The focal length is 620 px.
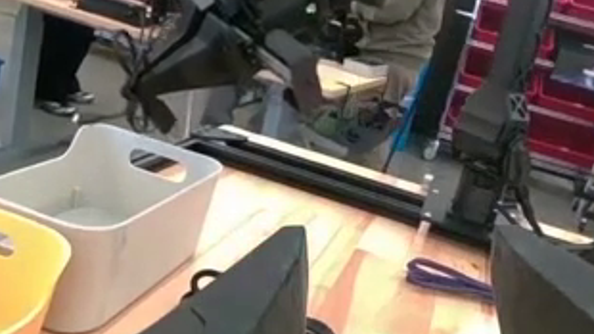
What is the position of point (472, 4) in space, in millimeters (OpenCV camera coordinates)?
(1233, -1138, 4237)

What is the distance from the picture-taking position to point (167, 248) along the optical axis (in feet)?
1.598

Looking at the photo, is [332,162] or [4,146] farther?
[4,146]

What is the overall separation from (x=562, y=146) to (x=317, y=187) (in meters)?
3.859

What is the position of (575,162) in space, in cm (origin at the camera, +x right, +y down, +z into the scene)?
(193.8, -3.3, 415.9)

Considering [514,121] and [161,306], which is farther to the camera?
[514,121]

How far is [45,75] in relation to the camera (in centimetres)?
323.2

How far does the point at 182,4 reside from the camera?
486mm

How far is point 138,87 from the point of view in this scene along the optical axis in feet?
1.483

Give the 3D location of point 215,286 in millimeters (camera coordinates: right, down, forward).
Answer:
(-10, 15, 82)

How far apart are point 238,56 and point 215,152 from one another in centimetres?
37.2

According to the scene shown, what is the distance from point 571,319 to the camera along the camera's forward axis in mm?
75

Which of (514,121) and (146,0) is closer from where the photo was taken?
(514,121)

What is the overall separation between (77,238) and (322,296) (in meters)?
0.229

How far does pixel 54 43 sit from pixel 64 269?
3.049 metres

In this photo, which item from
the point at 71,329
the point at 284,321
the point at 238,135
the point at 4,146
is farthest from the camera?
the point at 4,146

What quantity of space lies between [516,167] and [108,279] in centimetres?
48.8

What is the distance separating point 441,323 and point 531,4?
0.360 meters

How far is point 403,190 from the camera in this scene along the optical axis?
0.825m

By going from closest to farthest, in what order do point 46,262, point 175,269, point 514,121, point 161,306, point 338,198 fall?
point 46,262 → point 161,306 → point 175,269 → point 514,121 → point 338,198

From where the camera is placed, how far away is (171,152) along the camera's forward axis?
57.5 cm

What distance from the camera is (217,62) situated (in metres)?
0.461

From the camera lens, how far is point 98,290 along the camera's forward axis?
41.1 cm
